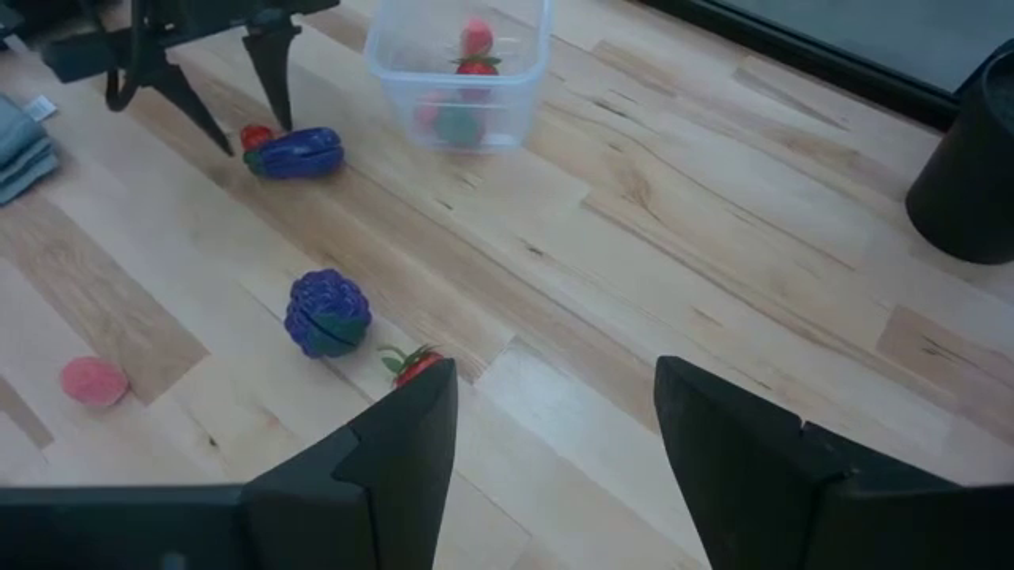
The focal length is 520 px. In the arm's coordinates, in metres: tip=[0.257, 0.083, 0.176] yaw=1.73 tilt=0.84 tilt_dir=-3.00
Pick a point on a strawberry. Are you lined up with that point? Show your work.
Strawberry: pixel (477, 34)
Where the gripper would land, going straight down: (523, 487)
Offset right in the image ≈ -0.035 m
Offset up in the image ≈ 0.378 m
Image right, in the arm's axes = (cos(yaw), sin(yaw)) = (cos(1.73), sin(1.73)) = (-0.159, 0.987)
Image up, in the arm's axes = (-sin(yaw), cos(yaw)) = (-0.987, -0.159)
Move = offset right × image right + offset up × image up = -0.035 × (-0.159, 0.987) + 0.378 × (-0.987, -0.159) = (-0.368, -0.095) m
Goal = tip + move = (0.257, 0.083) + (-0.368, -0.095) = (-0.111, -0.012) m
Distance to move = √((-0.368)² + (-0.095)²) = 0.380 m
Lined up (within 0.02 m)? 0.380 ≥ 0.02, so no
